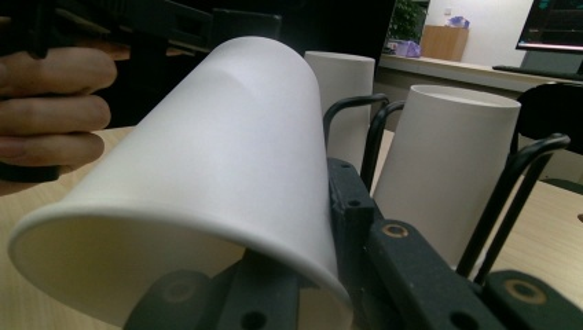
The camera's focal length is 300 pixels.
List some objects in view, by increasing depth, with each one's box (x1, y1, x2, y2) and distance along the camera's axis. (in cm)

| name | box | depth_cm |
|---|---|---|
| black chair | [510, 82, 583, 194] | 79.4 |
| purple box | [396, 41, 421, 58] | 187.1 |
| wooden cabinet | [421, 25, 469, 62] | 427.4 |

